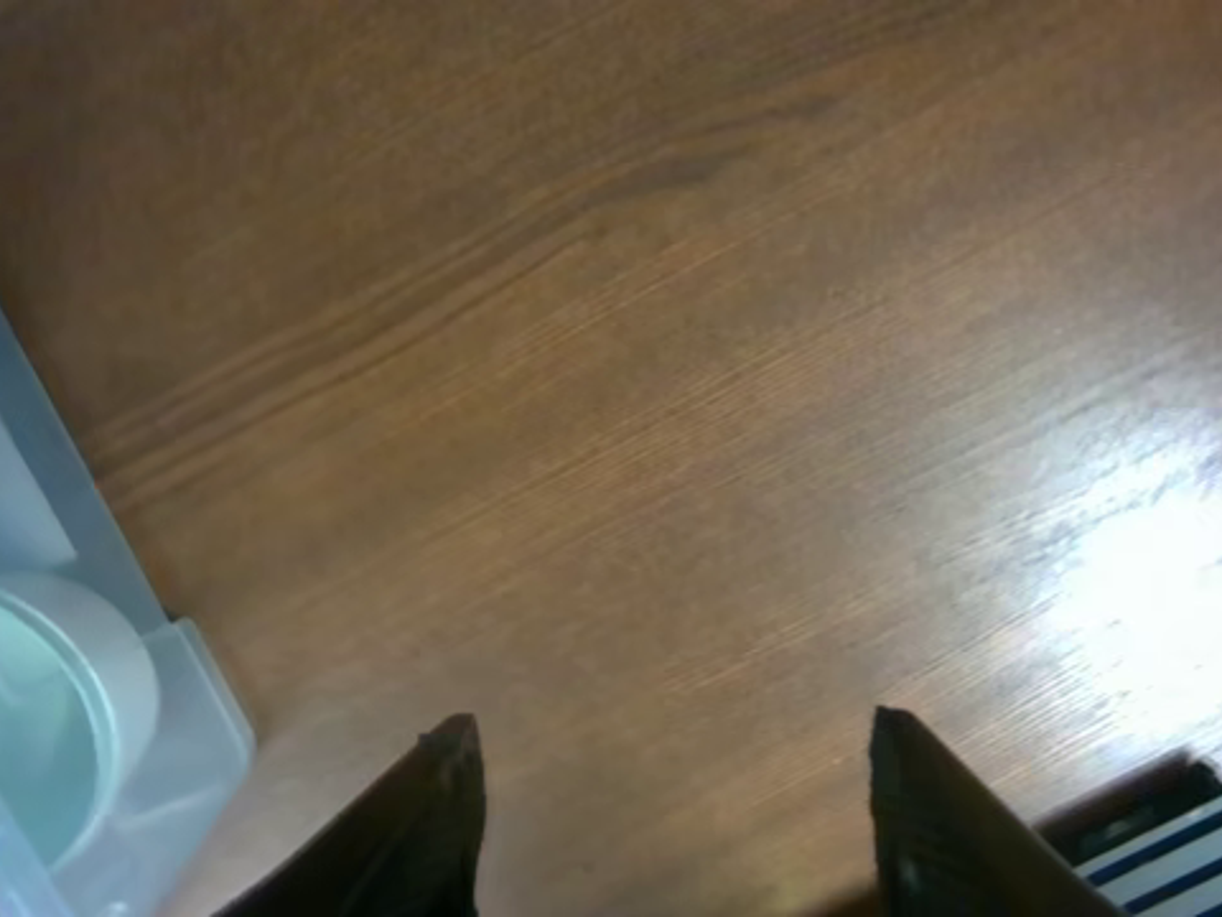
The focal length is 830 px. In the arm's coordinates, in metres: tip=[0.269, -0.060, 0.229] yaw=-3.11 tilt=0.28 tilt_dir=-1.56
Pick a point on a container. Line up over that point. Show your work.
Container: pixel (49, 734)
Where the gripper would land: (656, 456)
Error right in the picture ≈ -0.227 m
Error up in the picture ≈ -0.103 m
Picture right, in the arm's axes = (cos(yaw), sin(yaw)) = (cos(-3.11), sin(-3.11)) = (-1.000, -0.032)
Picture up, in the arm's axes = (-sin(yaw), cos(yaw)) = (0.032, -1.000)
Move = error right × picture right + error up × picture up = -0.227 × (-1.000, -0.032) + (-0.103) × (0.032, -1.000) = (0.224, 0.110) m
Goal = tip + move = (0.269, -0.060) + (0.224, 0.110) = (0.493, 0.050) m
Length of the move = √(0.224² + 0.110²) = 0.250 m
Lined up before moving (within 0.02 m)? 0.250 ≥ 0.02, so no
